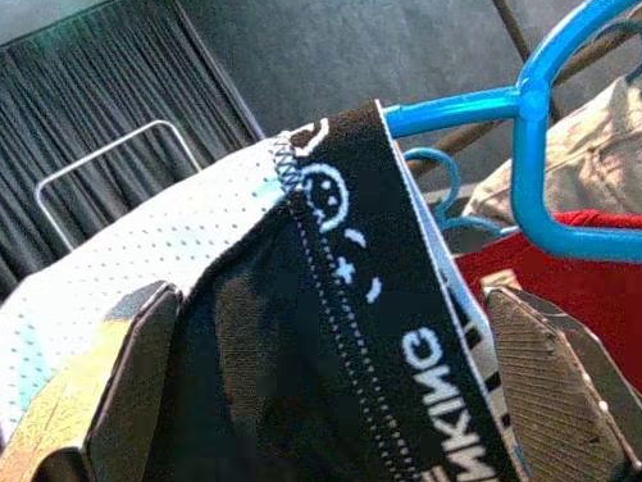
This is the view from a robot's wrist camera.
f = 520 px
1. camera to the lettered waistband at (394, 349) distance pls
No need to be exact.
about 11 centimetres
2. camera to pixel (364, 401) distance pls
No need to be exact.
about 11 centimetres
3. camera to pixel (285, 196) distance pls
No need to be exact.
about 11 centimetres
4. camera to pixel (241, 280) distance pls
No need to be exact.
about 11 centimetres
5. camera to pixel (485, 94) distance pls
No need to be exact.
about 12 centimetres
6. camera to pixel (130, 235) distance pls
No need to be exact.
about 12 centimetres
